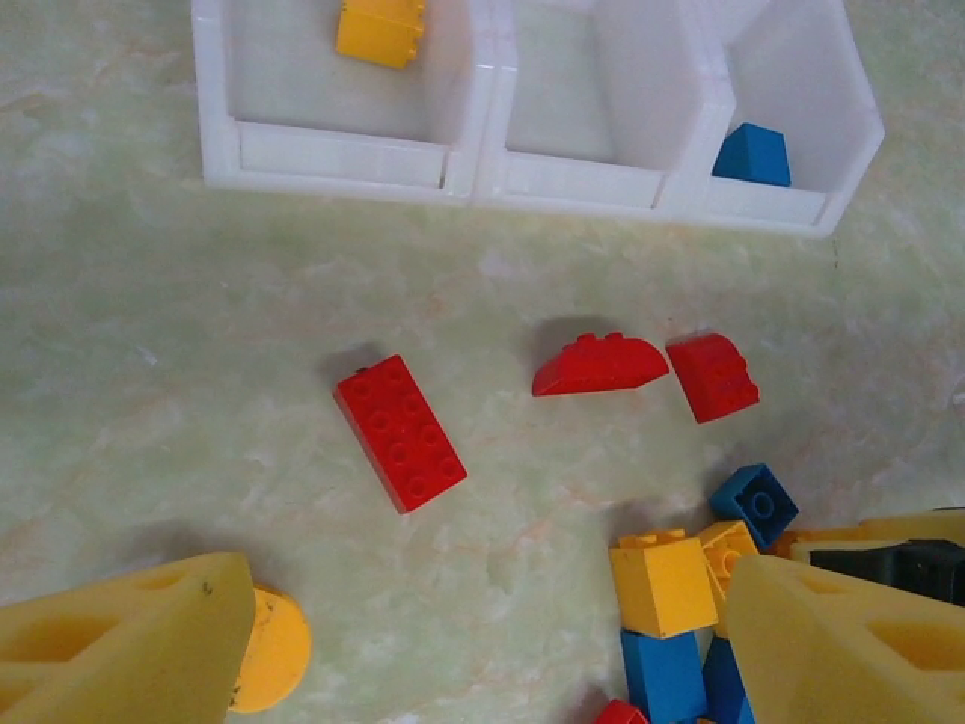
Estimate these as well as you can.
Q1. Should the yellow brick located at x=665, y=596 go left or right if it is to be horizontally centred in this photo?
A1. Left

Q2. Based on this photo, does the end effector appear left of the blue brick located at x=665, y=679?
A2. Yes

